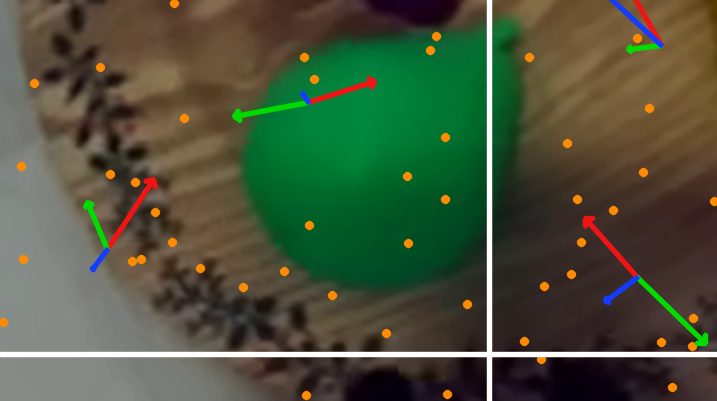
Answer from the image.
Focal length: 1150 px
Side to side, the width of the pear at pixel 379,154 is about 70mm.
